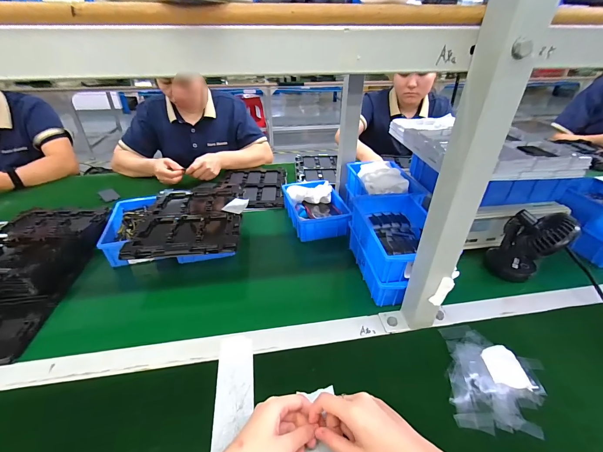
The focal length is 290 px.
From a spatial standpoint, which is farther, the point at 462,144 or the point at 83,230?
the point at 83,230

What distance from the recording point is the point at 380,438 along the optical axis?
30.1 cm

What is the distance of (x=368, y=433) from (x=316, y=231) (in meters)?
0.435

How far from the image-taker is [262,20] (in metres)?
0.270

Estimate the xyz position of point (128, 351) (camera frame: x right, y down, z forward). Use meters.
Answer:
(-0.282, 0.205, 0.471)

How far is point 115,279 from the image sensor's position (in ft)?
2.117

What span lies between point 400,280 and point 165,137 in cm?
98.4

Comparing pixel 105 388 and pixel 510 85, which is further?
pixel 105 388

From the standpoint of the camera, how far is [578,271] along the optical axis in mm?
659

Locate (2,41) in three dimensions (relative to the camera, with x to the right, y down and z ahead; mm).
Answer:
(-1114, -687, 1080)

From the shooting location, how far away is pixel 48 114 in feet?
3.456

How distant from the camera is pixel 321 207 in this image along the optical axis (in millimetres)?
792

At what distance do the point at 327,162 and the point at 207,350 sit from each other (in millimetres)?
819

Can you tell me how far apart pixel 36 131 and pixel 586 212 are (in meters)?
1.701

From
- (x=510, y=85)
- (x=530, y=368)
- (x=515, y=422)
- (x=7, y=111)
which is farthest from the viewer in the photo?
(x=7, y=111)

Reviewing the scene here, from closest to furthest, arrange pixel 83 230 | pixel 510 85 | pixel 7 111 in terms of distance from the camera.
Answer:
pixel 510 85 < pixel 83 230 < pixel 7 111

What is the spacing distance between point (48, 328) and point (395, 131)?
0.893 m

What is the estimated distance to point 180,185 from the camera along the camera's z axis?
3.188ft

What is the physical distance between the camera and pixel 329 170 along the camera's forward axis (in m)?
1.050

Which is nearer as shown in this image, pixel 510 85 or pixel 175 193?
pixel 510 85

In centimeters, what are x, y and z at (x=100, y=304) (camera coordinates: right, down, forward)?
(-43.6, 17.1, 62.8)

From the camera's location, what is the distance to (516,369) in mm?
444

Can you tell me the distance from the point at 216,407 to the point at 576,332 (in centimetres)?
60.3
